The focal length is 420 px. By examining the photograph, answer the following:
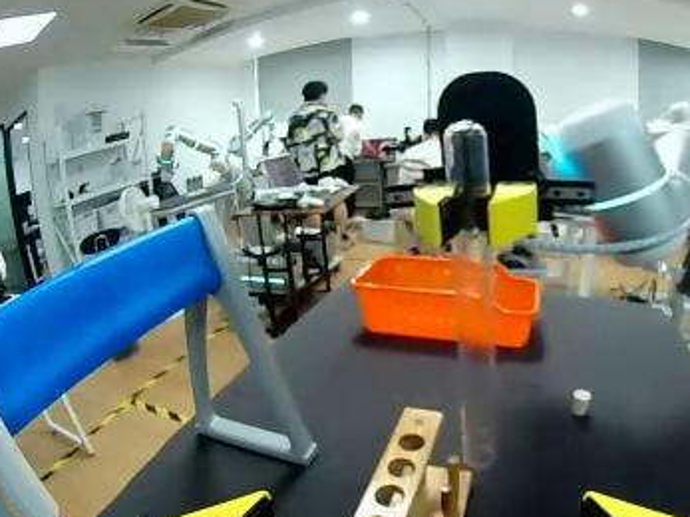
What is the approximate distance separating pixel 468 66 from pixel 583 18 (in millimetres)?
1564

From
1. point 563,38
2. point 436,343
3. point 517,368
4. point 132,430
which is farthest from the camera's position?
point 563,38

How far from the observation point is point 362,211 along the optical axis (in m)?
5.064

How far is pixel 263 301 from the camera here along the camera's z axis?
2.823 m

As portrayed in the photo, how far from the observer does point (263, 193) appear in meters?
2.164

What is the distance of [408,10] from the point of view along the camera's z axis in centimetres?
413.5

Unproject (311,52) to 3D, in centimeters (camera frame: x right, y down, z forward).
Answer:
(-60.9, -304.7, 571.0)

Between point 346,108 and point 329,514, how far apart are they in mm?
5900

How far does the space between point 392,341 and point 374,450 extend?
0.823 feet

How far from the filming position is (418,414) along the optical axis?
0.350 meters

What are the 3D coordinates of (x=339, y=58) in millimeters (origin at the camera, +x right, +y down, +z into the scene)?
(-198, -2873, 5584)

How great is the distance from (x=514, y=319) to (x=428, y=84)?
17.325 ft

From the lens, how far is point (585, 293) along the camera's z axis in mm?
1755

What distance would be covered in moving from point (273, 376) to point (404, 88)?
5.559 m

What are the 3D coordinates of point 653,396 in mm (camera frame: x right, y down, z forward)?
(407, 170, 430)

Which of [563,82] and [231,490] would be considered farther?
[563,82]

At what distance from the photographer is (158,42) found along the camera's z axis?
388.7cm

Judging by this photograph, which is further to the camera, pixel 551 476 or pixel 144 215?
pixel 144 215

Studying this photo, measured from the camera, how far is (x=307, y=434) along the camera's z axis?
1.381ft

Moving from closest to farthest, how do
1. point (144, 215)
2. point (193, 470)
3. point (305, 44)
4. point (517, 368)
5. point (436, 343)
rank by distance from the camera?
1. point (193, 470)
2. point (517, 368)
3. point (436, 343)
4. point (144, 215)
5. point (305, 44)

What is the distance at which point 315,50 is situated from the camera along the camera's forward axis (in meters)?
5.682

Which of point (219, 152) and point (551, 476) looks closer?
point (551, 476)

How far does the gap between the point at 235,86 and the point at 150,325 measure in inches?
250.95
